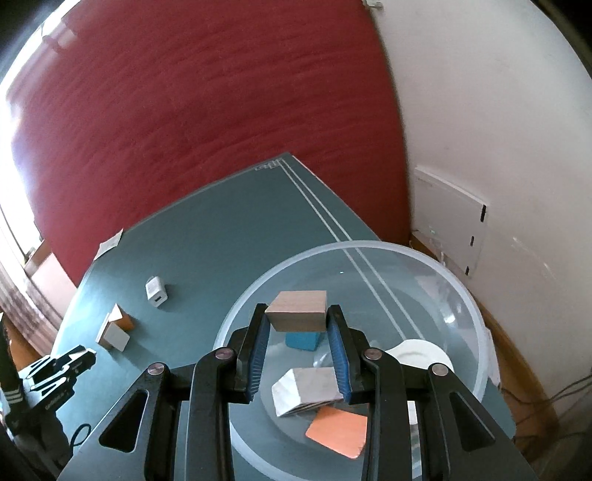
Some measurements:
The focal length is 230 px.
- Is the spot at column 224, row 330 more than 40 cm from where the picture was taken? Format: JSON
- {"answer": false}
